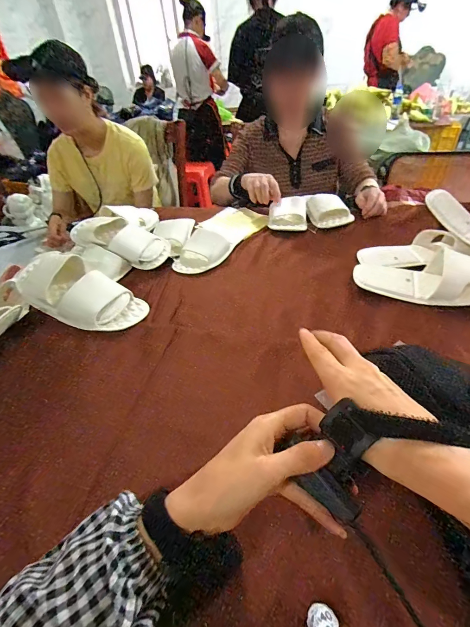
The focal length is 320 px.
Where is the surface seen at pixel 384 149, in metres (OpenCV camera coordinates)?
(1.000, -1.096, 2.115)

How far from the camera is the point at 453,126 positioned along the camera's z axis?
83.62 inches

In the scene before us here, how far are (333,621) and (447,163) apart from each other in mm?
2530

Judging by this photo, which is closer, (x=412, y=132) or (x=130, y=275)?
(x=130, y=275)

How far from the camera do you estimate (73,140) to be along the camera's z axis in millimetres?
1110

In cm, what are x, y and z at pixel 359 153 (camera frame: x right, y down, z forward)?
(41.0, -52.8, 104.4)

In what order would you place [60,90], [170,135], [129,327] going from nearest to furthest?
[129,327] → [60,90] → [170,135]

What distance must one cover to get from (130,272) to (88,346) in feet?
0.741

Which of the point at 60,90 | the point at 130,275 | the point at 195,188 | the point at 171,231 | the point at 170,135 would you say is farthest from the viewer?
the point at 195,188

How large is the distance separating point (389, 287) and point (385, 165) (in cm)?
101.4

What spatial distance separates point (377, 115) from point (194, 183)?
1.739 meters

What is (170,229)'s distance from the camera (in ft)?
2.768

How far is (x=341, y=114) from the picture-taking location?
97.6 cm

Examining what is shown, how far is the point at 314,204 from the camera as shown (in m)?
0.853

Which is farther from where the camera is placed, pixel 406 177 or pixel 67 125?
pixel 406 177

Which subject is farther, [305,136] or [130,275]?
[305,136]

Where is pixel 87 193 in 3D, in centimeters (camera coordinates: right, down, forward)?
(-58.7, -47.8, 126.6)

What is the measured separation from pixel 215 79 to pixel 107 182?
1.674 metres

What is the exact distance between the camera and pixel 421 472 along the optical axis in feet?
0.655

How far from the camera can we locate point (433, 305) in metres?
0.548

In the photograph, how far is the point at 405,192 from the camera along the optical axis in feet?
4.109

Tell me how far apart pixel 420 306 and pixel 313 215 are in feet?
1.309

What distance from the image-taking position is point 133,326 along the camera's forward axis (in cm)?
58.4
